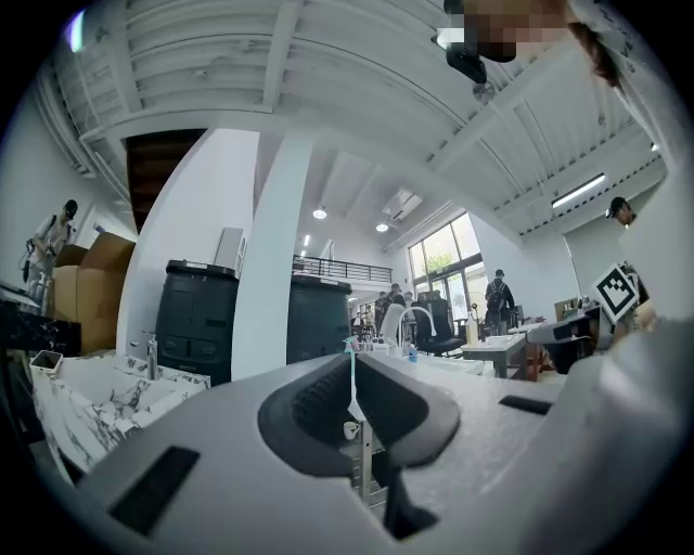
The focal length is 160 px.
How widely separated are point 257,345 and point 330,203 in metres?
5.795

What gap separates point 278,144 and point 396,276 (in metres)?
6.362

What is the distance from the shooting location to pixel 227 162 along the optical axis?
136.7cm

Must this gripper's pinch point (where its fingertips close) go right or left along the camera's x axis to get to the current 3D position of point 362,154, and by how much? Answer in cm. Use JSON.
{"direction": "right", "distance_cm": 13.0}

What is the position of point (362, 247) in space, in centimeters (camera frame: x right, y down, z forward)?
(59.3, -116.7, 690.0)

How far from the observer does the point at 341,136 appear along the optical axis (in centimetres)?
121.8

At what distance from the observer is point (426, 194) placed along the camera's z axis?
487.8 cm

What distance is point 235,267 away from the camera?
171.8 centimetres

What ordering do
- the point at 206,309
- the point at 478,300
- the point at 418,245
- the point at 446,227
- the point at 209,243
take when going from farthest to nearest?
the point at 418,245
the point at 446,227
the point at 478,300
the point at 209,243
the point at 206,309

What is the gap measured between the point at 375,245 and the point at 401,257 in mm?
1266

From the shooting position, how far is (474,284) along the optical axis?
4.262 metres

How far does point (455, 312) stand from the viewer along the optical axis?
4729 millimetres

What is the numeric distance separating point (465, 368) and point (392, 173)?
5121 mm

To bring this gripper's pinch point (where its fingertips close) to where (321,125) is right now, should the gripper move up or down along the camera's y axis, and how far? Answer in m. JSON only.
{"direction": "up", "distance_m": 1.369}

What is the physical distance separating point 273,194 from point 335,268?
18.395ft

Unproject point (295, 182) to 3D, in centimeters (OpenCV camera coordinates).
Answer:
(-29.4, -51.0, 80.9)

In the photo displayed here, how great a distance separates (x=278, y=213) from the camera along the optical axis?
0.721m

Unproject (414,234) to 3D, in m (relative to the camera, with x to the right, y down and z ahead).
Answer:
(2.639, -1.616, 6.193)

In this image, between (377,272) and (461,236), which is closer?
(461,236)

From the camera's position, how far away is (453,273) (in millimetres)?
4952

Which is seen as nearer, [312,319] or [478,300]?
[312,319]

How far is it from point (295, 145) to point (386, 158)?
0.989 m

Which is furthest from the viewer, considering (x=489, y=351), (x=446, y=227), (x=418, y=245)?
(x=418, y=245)

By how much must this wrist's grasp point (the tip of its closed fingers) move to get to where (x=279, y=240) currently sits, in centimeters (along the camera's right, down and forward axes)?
(-32.0, -21.0, 58.2)

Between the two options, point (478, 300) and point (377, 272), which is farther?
point (377, 272)

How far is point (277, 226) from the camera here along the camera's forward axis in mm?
704

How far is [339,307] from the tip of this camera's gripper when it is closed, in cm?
101.8
